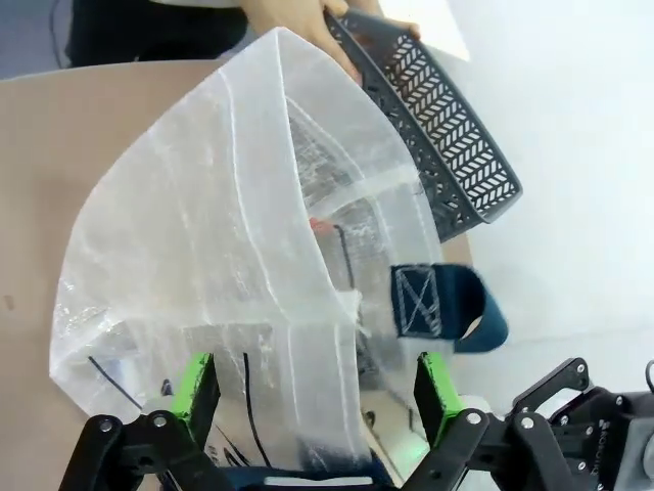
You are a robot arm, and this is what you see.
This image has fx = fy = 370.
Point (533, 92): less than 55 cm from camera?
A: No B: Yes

A

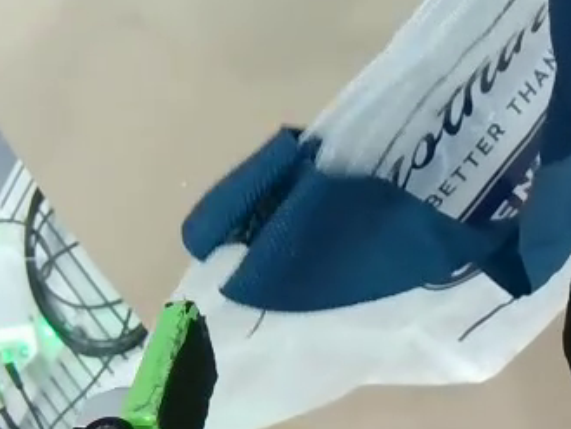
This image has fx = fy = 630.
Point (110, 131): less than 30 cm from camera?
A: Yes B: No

B

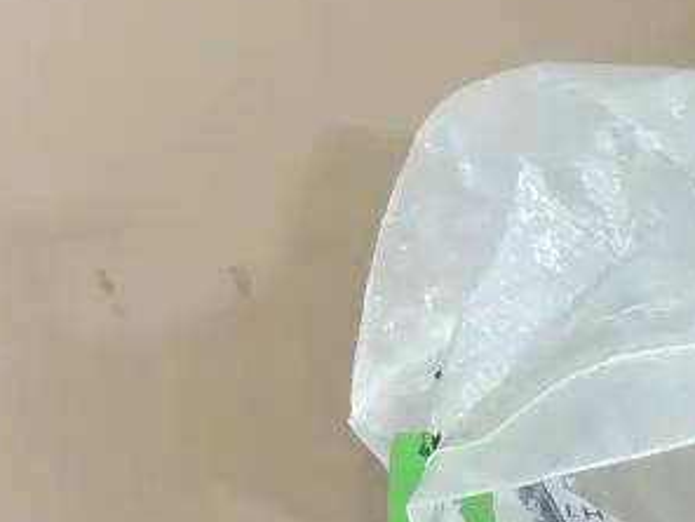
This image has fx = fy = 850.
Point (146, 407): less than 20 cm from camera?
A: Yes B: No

B

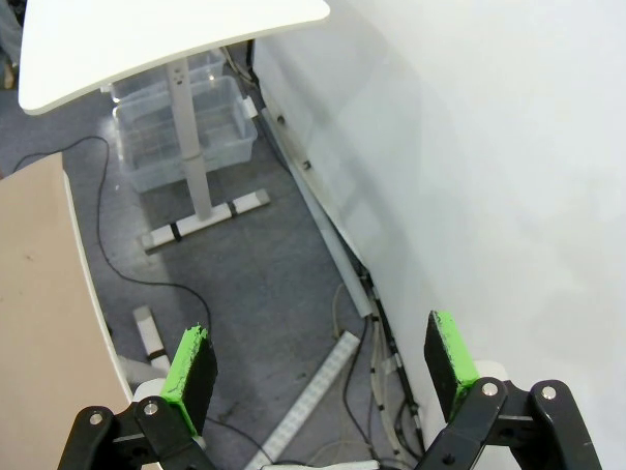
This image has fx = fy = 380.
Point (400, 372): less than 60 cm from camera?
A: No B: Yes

A

